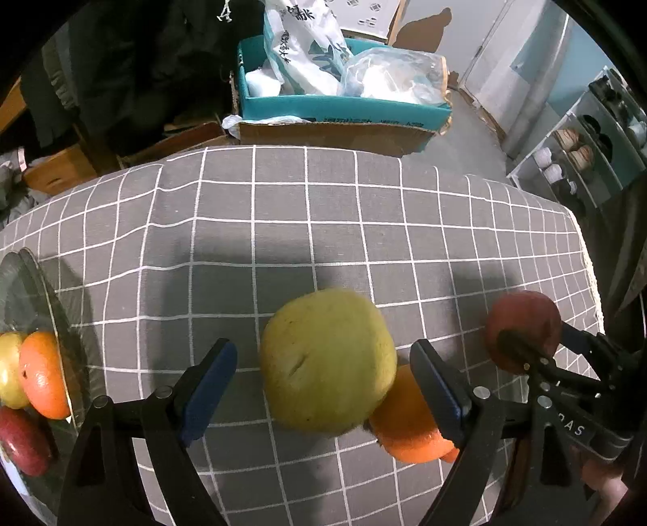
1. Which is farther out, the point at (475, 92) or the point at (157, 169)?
The point at (475, 92)
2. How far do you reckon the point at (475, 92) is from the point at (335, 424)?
189.8 cm
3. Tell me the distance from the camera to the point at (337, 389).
8.7 cm
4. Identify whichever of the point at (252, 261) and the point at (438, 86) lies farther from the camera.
The point at (438, 86)
